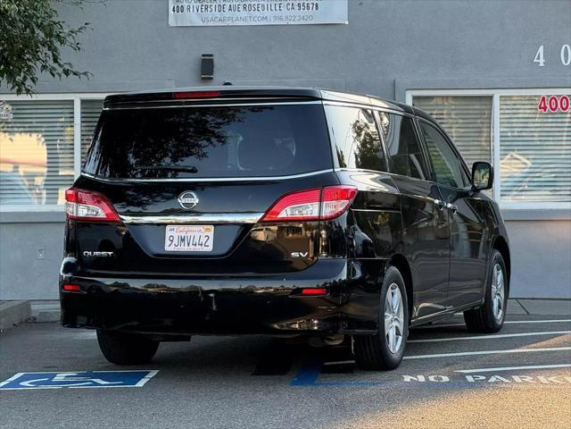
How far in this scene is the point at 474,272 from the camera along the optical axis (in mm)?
9109

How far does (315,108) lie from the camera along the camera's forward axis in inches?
273

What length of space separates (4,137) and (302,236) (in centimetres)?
762

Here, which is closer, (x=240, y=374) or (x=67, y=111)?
(x=240, y=374)

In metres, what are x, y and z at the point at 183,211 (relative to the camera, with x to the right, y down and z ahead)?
(-0.65, -0.02, 6.81)

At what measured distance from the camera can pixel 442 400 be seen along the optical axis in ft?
21.3

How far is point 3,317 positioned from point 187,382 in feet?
13.8

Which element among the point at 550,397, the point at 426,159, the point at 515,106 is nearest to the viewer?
the point at 550,397

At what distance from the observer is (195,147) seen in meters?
7.00

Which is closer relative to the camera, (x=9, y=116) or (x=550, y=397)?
(x=550, y=397)

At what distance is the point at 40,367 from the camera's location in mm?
8109

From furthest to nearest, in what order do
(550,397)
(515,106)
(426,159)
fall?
1. (515,106)
2. (426,159)
3. (550,397)

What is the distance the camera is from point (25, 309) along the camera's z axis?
37.8 feet

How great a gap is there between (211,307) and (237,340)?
107 inches

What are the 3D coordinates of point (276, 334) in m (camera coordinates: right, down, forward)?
(-0.06, 0.75, 6.71)

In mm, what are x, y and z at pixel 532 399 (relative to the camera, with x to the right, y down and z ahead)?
(1504, 1129, 6512)

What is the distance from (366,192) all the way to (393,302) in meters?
0.90

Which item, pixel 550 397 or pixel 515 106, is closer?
pixel 550 397

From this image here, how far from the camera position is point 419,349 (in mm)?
8727

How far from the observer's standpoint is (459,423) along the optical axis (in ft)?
19.2

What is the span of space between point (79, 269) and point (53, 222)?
610cm

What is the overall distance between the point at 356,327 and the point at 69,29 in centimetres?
724

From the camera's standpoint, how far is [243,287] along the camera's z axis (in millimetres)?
6664
